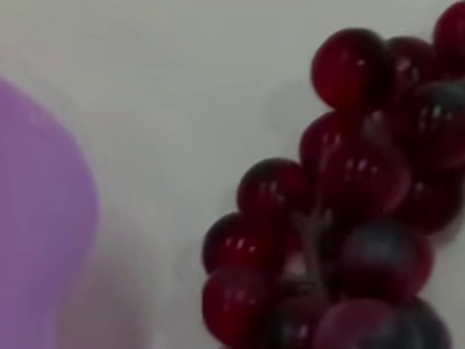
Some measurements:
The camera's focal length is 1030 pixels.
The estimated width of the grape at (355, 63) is 1.8 centimeters.
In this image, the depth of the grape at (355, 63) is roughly 23.0 centimeters.
